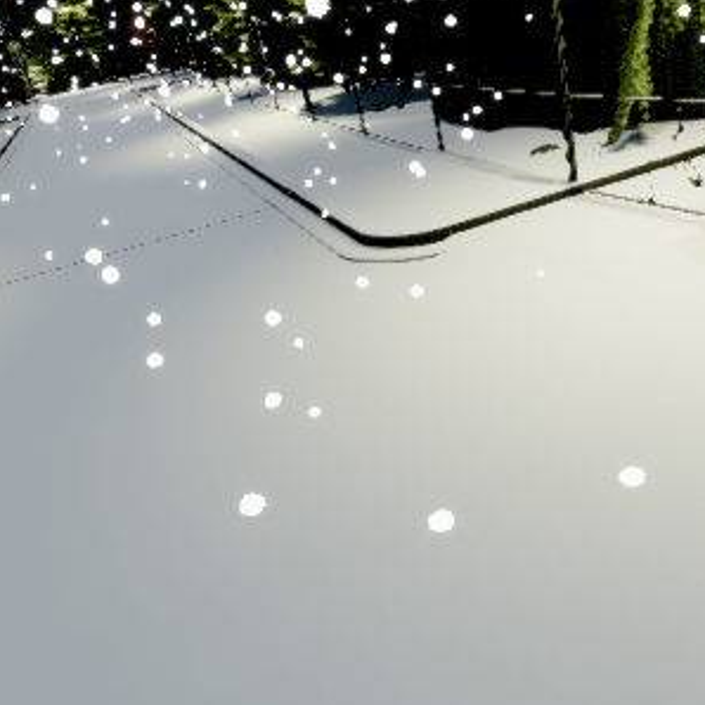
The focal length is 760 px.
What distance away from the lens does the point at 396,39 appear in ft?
81.5

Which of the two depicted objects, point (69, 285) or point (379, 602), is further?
point (69, 285)

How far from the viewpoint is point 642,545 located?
468cm

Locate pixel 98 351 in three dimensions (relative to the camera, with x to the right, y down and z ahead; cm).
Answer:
(-325, -2, 1025)

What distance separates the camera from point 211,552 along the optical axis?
5741mm

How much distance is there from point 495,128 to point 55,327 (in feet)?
34.8

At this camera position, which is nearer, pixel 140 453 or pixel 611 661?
pixel 611 661

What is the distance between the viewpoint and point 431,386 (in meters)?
7.24

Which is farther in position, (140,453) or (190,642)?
(140,453)

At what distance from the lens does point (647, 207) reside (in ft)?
33.4

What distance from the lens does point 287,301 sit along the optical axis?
33.9 feet

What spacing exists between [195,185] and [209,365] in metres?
11.6

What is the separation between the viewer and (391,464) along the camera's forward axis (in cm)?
619

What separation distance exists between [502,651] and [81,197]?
19.9 m

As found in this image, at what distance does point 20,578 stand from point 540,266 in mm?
6573

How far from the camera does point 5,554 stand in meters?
6.41

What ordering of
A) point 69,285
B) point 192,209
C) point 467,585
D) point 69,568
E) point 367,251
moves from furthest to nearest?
1. point 192,209
2. point 69,285
3. point 367,251
4. point 69,568
5. point 467,585

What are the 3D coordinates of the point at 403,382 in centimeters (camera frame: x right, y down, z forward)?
(53, 29, 746)

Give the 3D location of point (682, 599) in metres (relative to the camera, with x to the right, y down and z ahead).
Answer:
(1.93, 1.44, 4.22)

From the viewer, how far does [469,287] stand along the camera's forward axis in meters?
9.30

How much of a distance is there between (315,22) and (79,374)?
18279 mm

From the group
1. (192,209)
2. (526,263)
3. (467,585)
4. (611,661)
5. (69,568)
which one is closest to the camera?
(611,661)

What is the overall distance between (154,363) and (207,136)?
1917 cm
